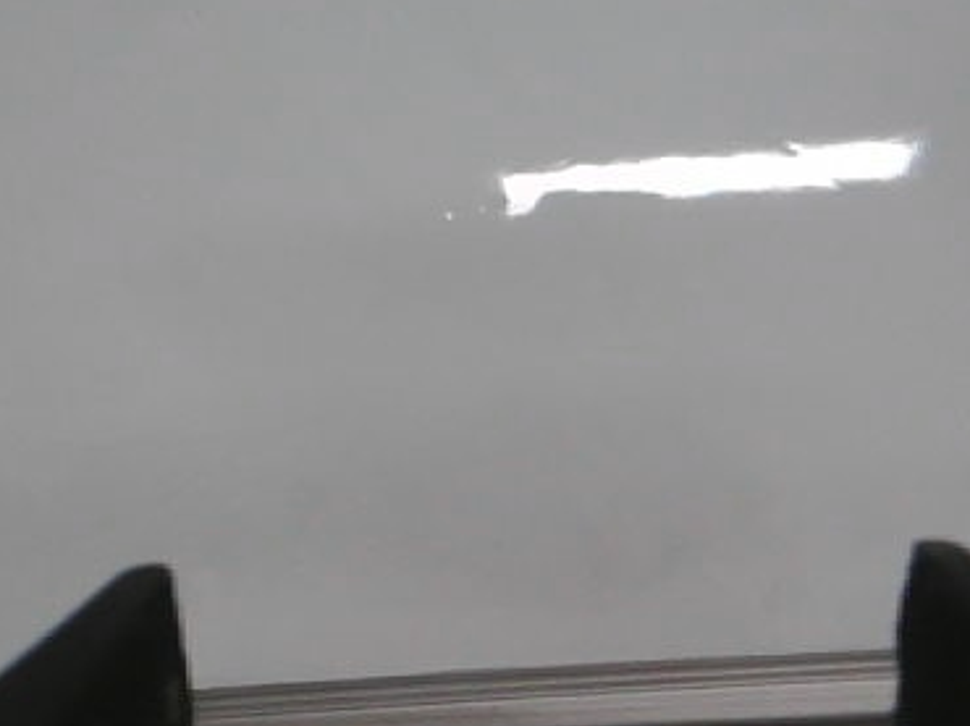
Q: how far are the fingertips from the board located at (536, 11)? Answer: 247 mm
